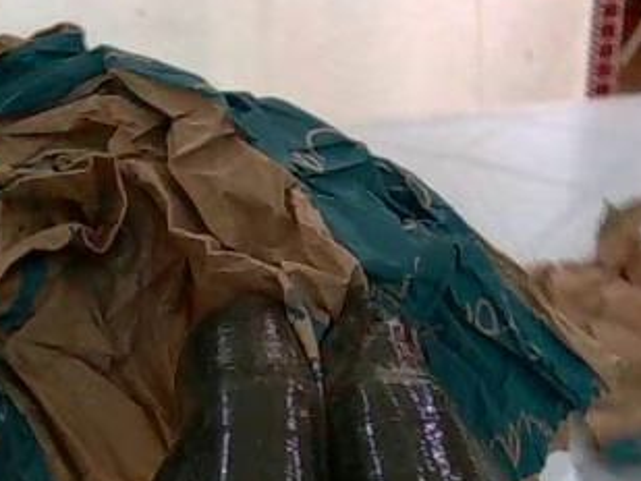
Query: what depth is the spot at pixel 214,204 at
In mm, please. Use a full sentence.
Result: From the viewpoint of this photo, the spot at pixel 214,204 is 112 millimetres away.
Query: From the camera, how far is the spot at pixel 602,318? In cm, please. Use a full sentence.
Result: From where the picture was taken, the spot at pixel 602,318 is about 34.5 centimetres away.
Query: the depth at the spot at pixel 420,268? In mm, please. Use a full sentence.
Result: The spot at pixel 420,268 appears at a camera distance of 116 millimetres.
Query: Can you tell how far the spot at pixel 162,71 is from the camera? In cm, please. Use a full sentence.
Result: Relative to the camera, the spot at pixel 162,71 sits at a depth of 13.0 centimetres.
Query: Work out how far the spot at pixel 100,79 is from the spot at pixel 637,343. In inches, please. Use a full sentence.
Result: Measured in 3D, the distance from the spot at pixel 100,79 to the spot at pixel 637,343 is 10.2 inches.
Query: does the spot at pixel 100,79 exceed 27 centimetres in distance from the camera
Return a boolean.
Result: False
